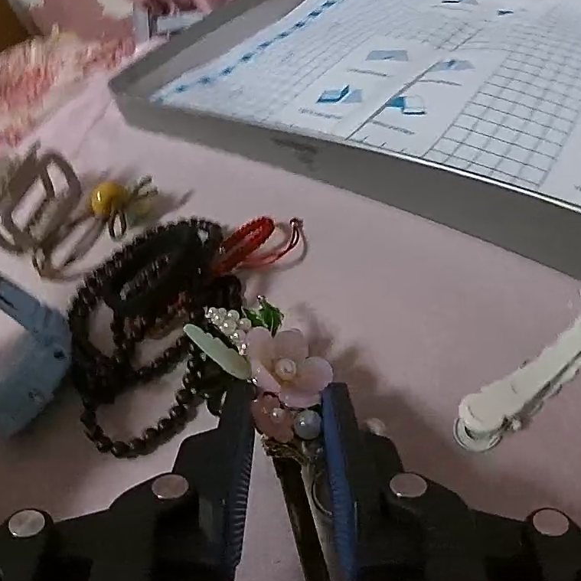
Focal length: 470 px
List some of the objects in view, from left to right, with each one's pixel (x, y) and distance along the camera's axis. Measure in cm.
1. yellow bead hair tie: [113, 203]; 20.9 cm
2. black bead bracelet: [160, 282]; 15.9 cm
3. red string bracelet: [239, 246]; 17.9 cm
4. red string bracelet: [255, 260]; 17.9 cm

